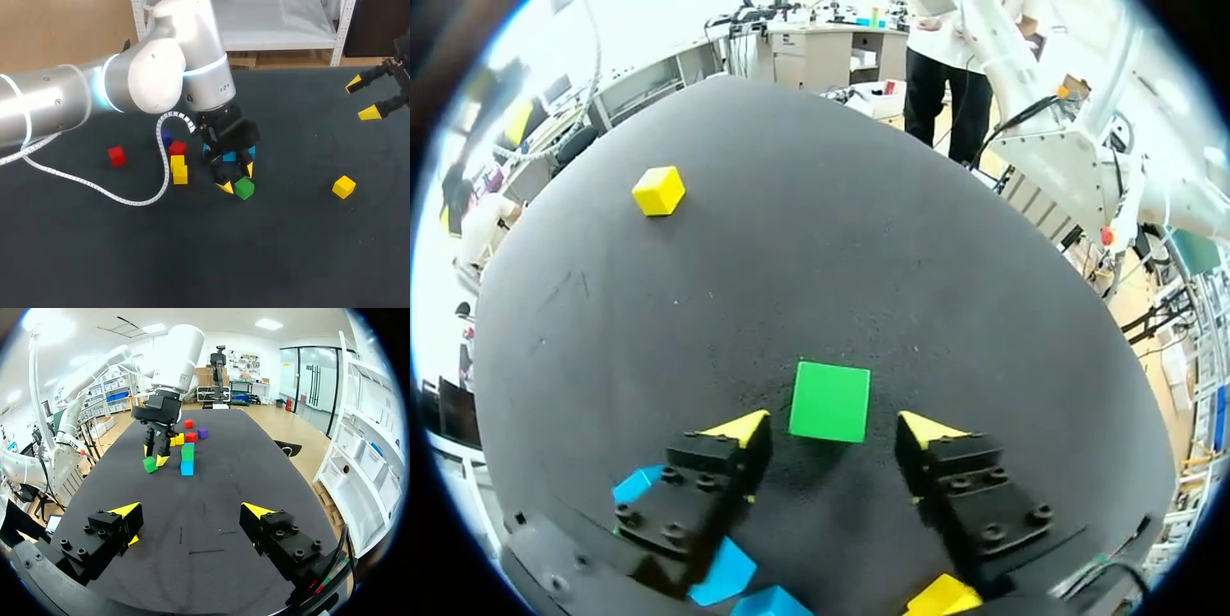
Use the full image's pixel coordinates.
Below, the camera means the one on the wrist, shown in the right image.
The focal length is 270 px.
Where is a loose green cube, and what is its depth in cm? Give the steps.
Pixel: (831, 402)
Edges: (791, 397), (868, 408)
Size in pixels = √((868 - 791)² + (408 - 397)²) = 78 px
Real size ≈ 3.1 cm
Depth = focal length · real size / size in pixels = 270 · 3.1 / 78 = 10.7 cm
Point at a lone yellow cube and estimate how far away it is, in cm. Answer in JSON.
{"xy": [660, 191], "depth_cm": 16.0}
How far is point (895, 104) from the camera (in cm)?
155.4
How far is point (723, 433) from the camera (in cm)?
8.3
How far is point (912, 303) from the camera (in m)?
0.16
